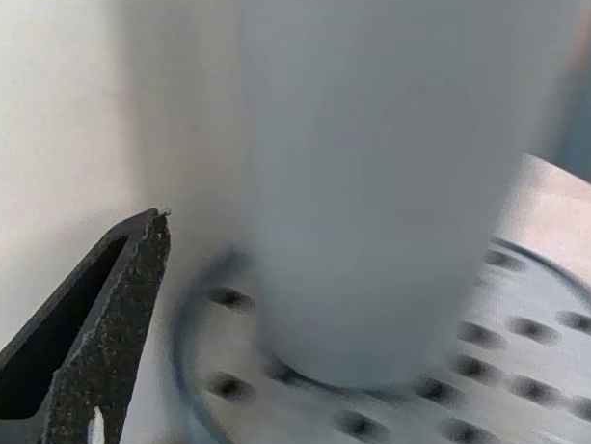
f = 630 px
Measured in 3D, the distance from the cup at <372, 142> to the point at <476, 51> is 1 inch.
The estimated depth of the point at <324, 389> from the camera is 7 inches.
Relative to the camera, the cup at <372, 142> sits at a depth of 5 inches.
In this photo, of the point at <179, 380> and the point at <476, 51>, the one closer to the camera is the point at <476, 51>.
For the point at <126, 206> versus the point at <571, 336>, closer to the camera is the point at <126, 206>.
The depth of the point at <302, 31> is 5 inches.
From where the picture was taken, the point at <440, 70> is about 5 inches away.
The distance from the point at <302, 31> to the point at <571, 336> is 5 inches.
